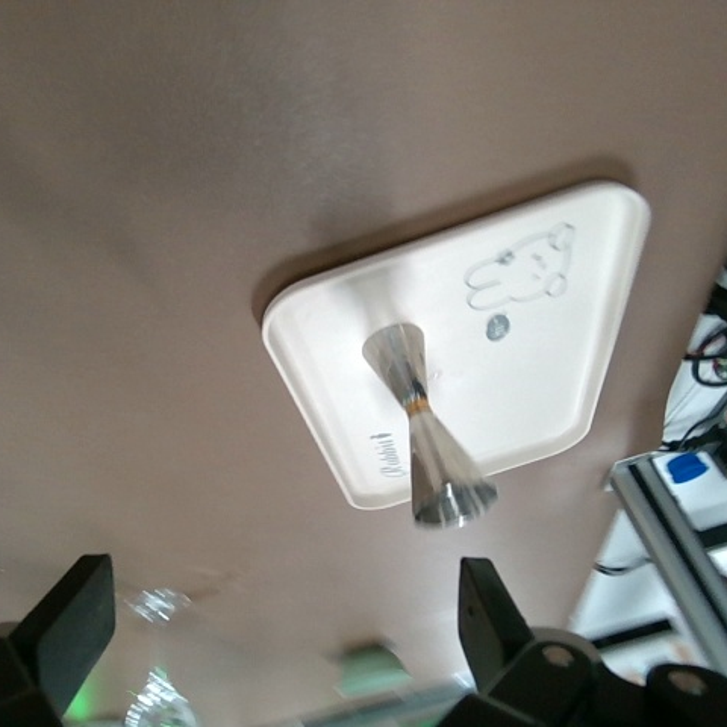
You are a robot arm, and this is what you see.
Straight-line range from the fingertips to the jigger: seventeen centimetres.
